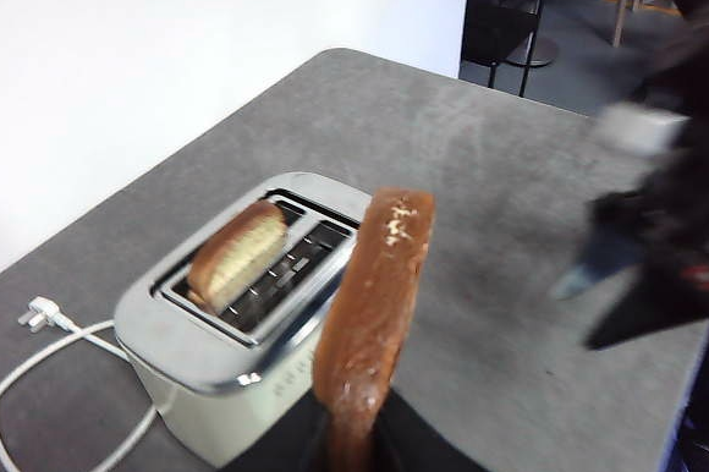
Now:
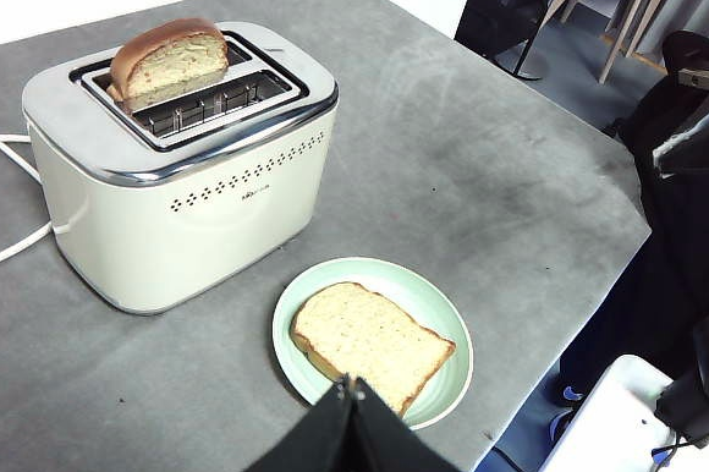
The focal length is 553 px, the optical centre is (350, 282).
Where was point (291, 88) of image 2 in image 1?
[349, 232]
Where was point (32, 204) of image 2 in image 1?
[132, 390]
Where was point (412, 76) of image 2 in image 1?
[441, 136]
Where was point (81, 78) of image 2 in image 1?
[160, 290]
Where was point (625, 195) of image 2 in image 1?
hidden
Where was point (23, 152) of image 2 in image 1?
[111, 337]
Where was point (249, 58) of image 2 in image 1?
[303, 211]
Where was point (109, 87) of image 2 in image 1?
[189, 293]
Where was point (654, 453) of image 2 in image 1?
out of view
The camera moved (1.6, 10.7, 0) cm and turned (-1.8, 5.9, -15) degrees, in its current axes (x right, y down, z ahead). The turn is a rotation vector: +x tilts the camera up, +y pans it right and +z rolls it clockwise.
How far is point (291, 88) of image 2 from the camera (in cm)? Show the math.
In image 1: (349, 232)
Lens distortion: small
With the camera's turn undone = (349, 232) rotated by (1.8, -5.9, 15) degrees = (308, 208)
Parallax in y = 208 - 88 = 120 px
Pixels from centre = 208 - 282 = -74 px
Depth = (focal length * move down - pixels from centre * move ahead) / parallax = (553 * 10.7 - (-74) * 0) / 120 = (5917.1 - 0) / 120 = 5917.1 / 120 = 49.3 cm
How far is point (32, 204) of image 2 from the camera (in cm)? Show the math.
In image 1: (132, 390)
Lens distortion: small
With the camera's turn undone = (132, 390) rotated by (1.8, -5.9, 15) degrees = (45, 307)
Parallax in y = 307 - 204 = 103 px
Pixels from centre = 307 - 282 = 25 px
Depth = (focal length * move down - pixels from centre * move ahead) / parallax = (553 * 10.7 - 25 * 0) / 103 = (5917.1 - 0) / 103 = 5917.1 / 103 = 57.4 cm
